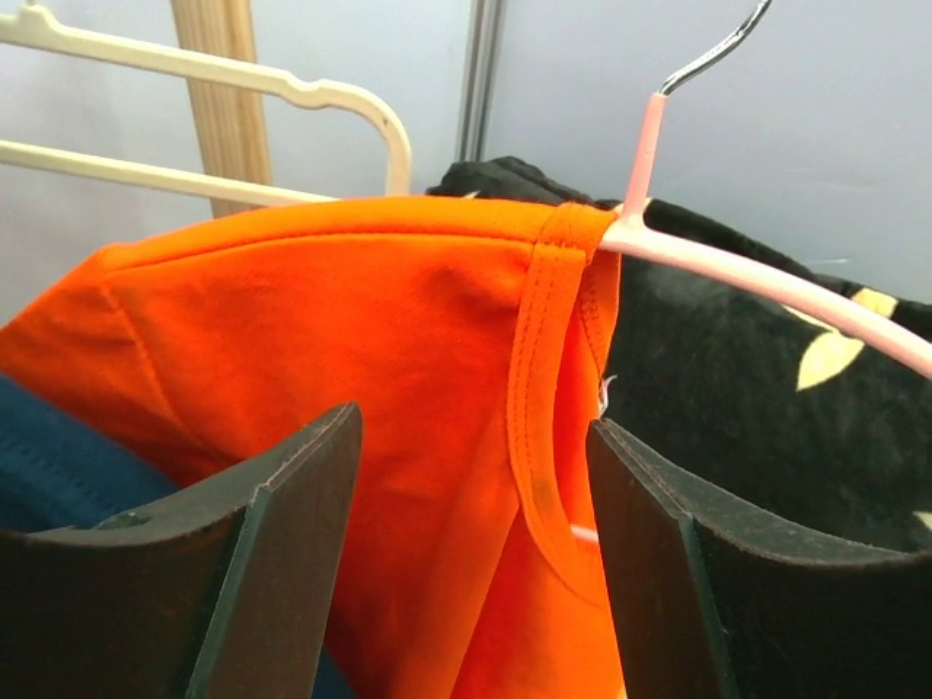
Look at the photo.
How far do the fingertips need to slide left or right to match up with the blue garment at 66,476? left: 0.108 meters
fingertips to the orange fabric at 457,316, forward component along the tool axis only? about 0.027 meters
